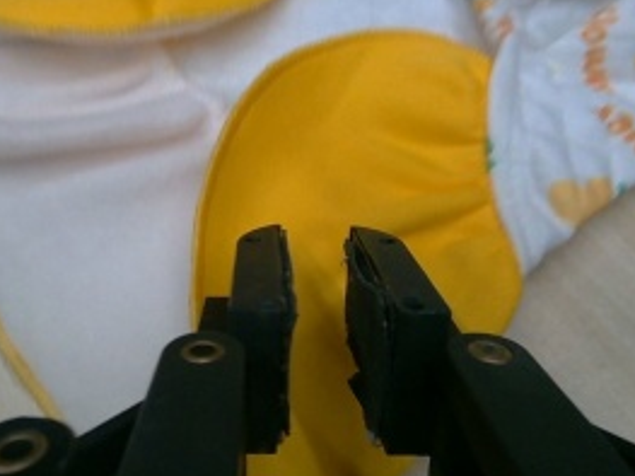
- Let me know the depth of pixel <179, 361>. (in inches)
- From where the picture was taken, pixel <179, 361> is about 2.5 inches away.
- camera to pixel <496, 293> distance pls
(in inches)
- Pixel <496, 293> has a depth from the camera of 4.2 inches.
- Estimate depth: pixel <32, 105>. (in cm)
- Pixel <32, 105> appears at a camera distance of 14.7 centimeters.
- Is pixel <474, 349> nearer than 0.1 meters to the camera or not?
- yes
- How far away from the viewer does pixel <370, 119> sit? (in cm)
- From where the picture was taken, pixel <370, 119> is about 12.8 centimeters away.
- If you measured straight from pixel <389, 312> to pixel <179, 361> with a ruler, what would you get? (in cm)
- A string stretched from pixel <389, 312> to pixel <179, 361> would measure 3.0 centimeters.
